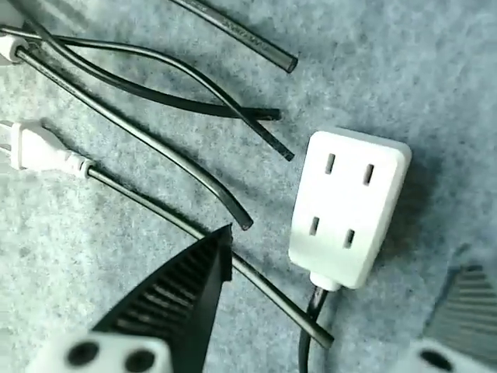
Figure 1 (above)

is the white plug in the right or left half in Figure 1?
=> right
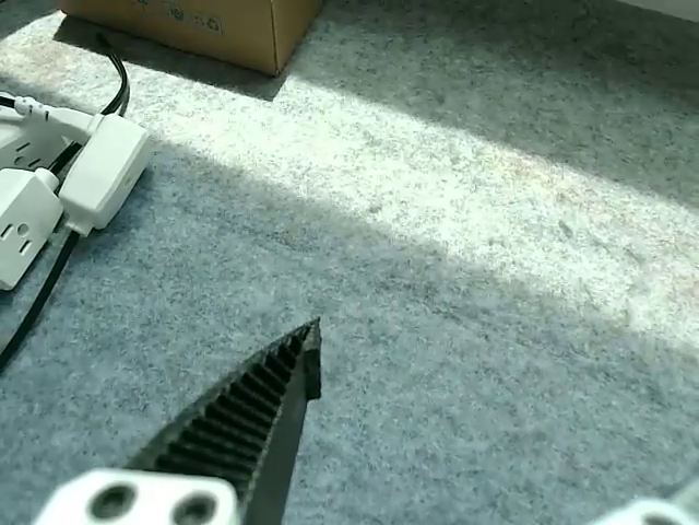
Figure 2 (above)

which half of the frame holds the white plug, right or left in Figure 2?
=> left
